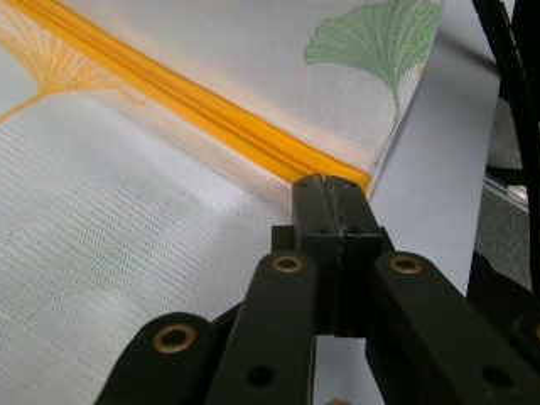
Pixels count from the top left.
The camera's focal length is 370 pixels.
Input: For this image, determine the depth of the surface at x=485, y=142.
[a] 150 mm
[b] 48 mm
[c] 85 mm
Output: a
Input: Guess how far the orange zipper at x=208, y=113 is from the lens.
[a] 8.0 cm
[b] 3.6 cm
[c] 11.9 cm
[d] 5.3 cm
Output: c
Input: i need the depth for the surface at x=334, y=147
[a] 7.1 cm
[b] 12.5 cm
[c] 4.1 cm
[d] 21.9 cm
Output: b
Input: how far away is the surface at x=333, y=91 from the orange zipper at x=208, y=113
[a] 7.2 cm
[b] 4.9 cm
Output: b
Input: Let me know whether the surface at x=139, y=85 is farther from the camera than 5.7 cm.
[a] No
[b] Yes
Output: b
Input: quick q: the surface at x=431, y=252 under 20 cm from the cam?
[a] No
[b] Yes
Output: b
